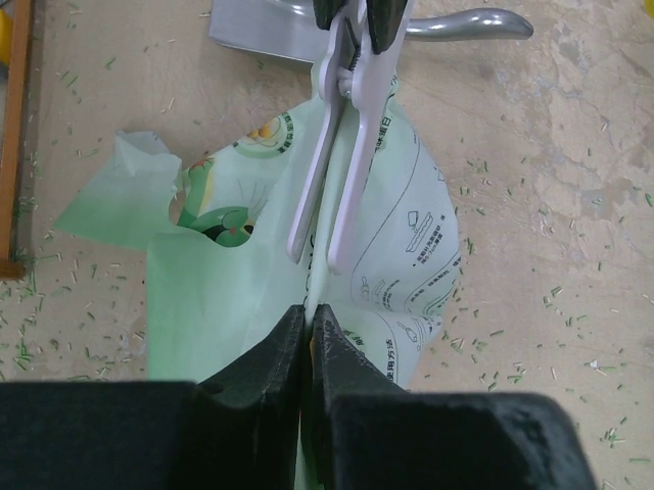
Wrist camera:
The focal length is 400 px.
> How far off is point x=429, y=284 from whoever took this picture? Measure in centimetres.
23.7
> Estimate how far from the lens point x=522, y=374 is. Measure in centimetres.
29.5
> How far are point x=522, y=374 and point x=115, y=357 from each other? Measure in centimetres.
30.2
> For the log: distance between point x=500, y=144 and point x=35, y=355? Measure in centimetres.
38.8
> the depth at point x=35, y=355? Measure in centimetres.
28.9
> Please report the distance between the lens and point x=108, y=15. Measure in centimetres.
31.7
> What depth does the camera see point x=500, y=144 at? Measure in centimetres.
31.3
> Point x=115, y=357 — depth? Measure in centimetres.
29.0
